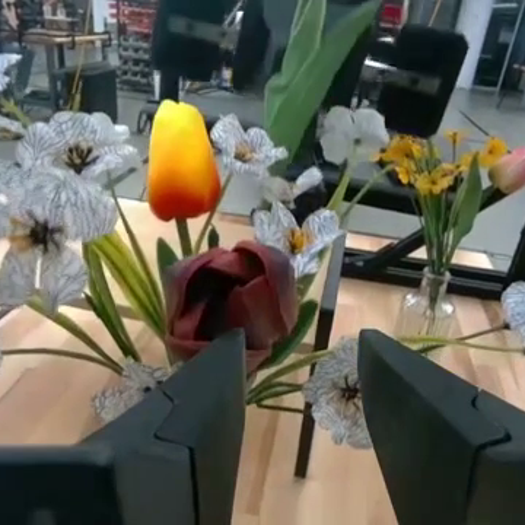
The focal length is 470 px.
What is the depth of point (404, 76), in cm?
28.2
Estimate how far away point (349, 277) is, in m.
0.765
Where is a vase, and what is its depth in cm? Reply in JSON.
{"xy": [426, 311], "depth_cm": 53.6}
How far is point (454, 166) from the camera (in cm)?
47.7
